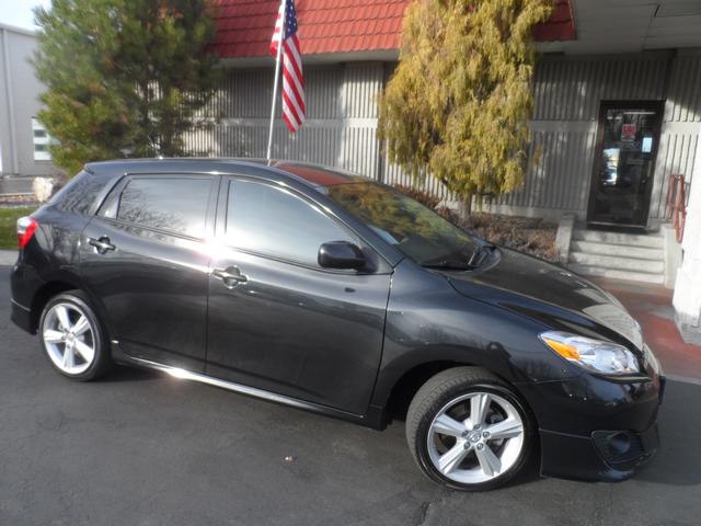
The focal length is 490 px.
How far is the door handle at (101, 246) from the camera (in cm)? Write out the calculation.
Edges: (89, 245), (115, 245)
Physical size ≈ 15.3 cm
Size in the image = 115 − 89 = 26 px
Depth = focal length × physical size ÷ size in the image = 490 × 15.3 ÷ 26 = 288.3 cm
